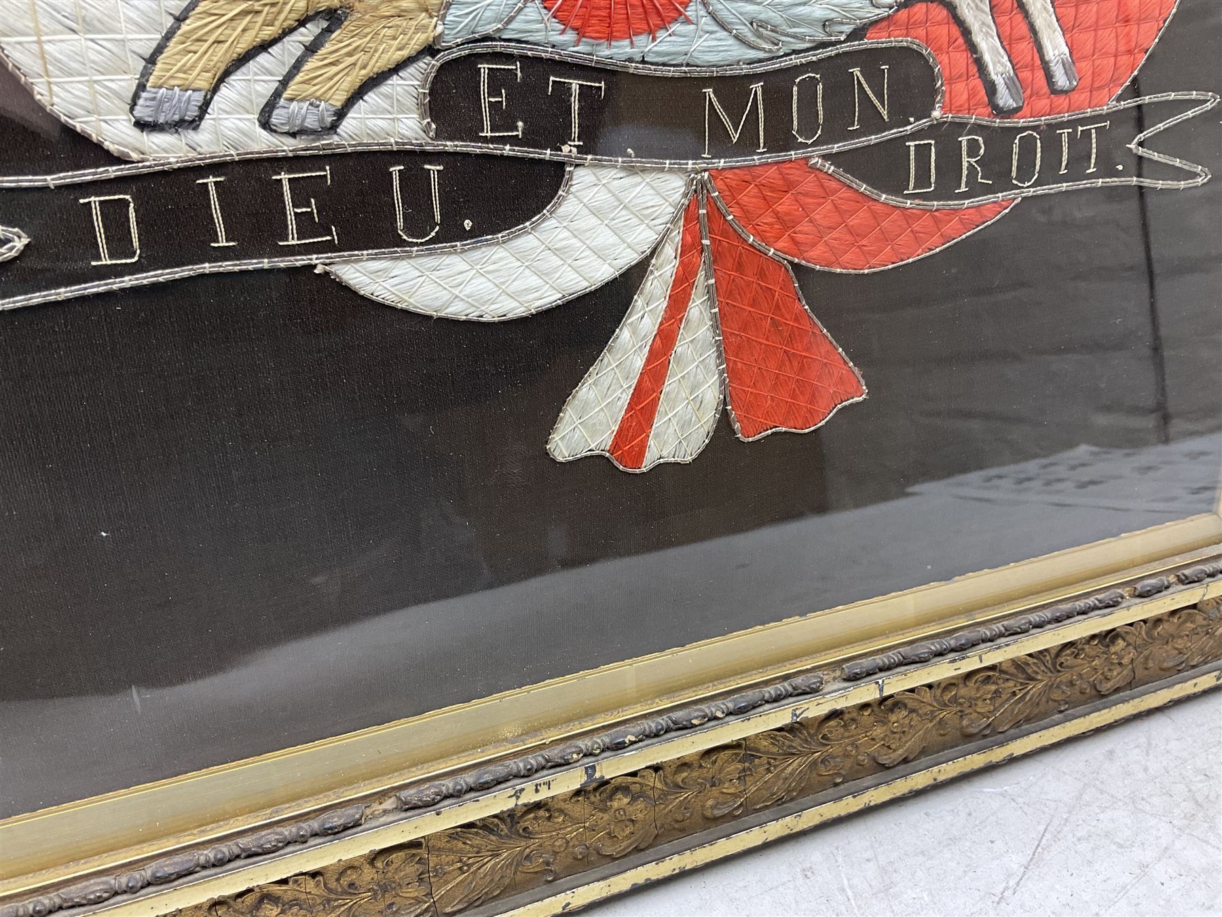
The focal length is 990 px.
Q1. How long does the grey embroidered hoof at column 168, row 106 measure from end to end, in centimetres?
A1. Estimated 2.2 centimetres.

Q2. How long do you think the red and white tassel at column 704, row 354 is, in centimetres?
A2. About 11.6 centimetres, I think.

Q3. Depth check: which is nearer the camera, the red and white tassel at column 704, row 354 or the grey embroidered hoof at column 168, row 106?
A3. Should be the grey embroidered hoof.

